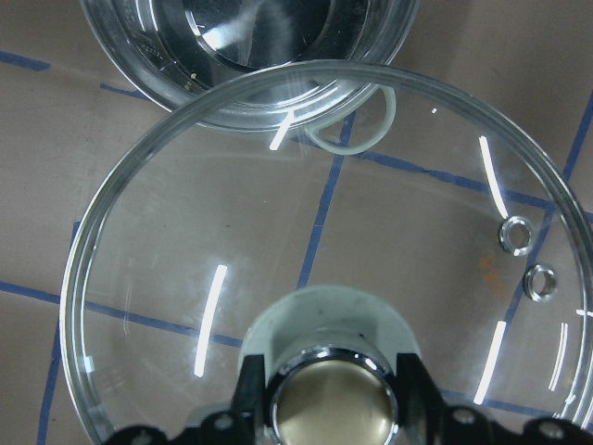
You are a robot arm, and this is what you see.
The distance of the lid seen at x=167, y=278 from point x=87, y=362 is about 0.22 m.
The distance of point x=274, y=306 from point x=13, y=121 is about 0.41 m.
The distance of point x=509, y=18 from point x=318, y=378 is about 0.42 m.
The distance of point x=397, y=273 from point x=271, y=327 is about 0.33 m.
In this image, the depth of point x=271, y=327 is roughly 0.16 m.
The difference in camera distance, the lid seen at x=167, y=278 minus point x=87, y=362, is 0.22 m.
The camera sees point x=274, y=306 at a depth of 0.16 m.
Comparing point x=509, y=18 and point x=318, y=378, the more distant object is point x=509, y=18.
